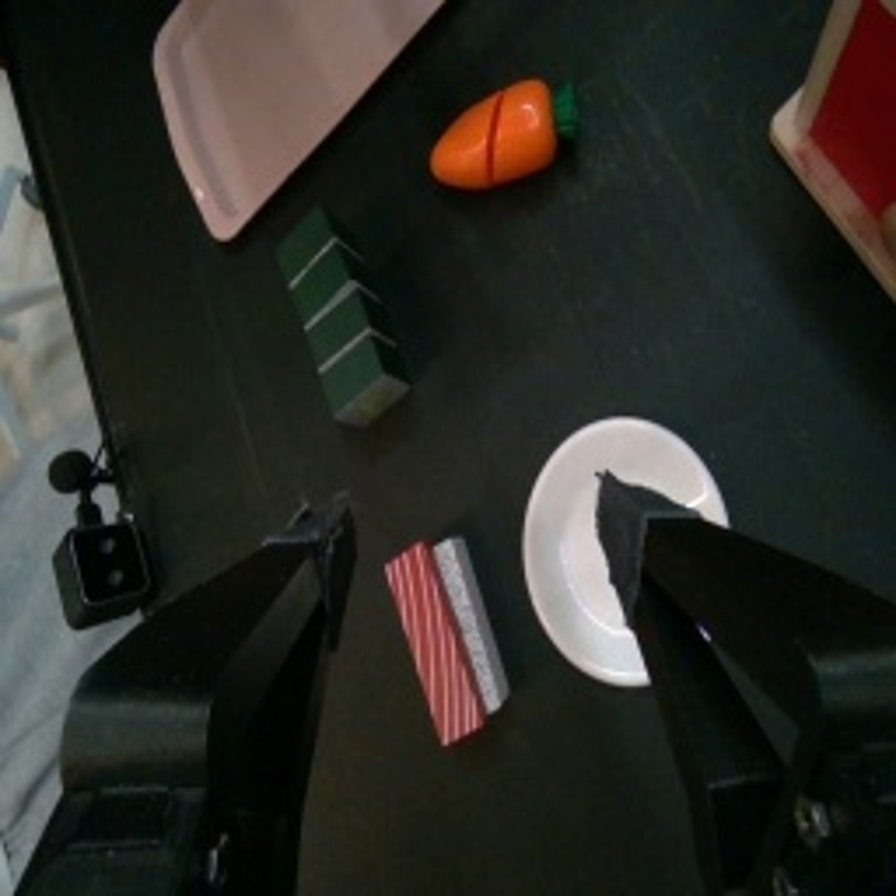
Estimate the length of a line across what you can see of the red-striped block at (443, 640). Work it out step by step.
Actual span ≈ 2.6 cm
Edges: (414, 650), (460, 635)
Span in the image = √((460 - 414)² + (650 - 635)²) = 48 px
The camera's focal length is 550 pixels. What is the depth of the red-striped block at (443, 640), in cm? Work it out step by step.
Depth = focal length · actual span / span in the image = 550 · 2.6 / 48 = 29.8 cm
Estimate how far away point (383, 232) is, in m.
0.342
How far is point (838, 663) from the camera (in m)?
0.071
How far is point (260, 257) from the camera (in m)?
0.378
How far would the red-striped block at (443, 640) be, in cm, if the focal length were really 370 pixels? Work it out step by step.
Depth = focal length · actual span / span in the image = 370 · 2.6 / 48 = 20.0 cm
